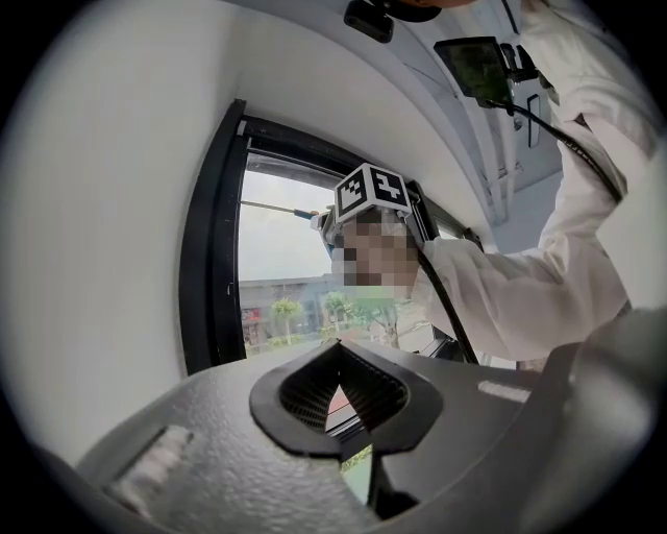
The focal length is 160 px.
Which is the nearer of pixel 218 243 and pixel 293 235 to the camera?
pixel 218 243

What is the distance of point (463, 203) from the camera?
43.29 inches

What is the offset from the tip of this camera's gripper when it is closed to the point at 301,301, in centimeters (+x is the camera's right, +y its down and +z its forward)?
(-9.9, 4.8, 29.8)

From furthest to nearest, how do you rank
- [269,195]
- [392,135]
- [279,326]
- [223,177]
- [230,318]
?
[392,135], [269,195], [279,326], [223,177], [230,318]

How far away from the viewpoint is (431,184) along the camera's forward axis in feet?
2.731

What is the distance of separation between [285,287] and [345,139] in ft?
1.889

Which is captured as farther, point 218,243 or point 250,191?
point 250,191

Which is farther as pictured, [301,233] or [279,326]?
[301,233]

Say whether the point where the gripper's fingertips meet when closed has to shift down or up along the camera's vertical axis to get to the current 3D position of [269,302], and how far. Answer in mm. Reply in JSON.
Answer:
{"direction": "down", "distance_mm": 41}

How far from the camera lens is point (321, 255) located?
48.2cm

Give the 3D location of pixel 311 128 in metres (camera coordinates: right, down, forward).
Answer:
(-0.086, -0.471, 0.447)

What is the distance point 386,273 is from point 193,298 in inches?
10.28

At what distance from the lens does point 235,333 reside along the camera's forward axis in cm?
20.1

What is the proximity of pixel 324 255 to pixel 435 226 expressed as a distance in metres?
0.616

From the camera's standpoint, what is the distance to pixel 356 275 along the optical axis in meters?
0.226

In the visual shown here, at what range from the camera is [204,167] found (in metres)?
0.205

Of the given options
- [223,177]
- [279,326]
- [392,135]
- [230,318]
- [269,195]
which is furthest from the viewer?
[392,135]

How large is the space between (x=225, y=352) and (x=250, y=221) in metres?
0.316

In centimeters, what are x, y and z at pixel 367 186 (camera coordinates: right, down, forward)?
(3.8, -9.3, 17.4)

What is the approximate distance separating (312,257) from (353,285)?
262mm

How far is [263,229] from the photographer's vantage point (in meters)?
0.395

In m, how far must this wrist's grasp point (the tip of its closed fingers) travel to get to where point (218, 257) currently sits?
0.230

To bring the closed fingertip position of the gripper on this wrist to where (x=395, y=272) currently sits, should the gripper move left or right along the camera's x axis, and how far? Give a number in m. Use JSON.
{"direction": "right", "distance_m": 0.066}

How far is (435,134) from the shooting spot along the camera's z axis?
481 mm

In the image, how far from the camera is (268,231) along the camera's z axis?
0.403 metres

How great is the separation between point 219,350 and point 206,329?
0.038 metres

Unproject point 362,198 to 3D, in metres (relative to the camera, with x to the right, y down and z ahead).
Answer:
(0.031, -0.078, 0.178)
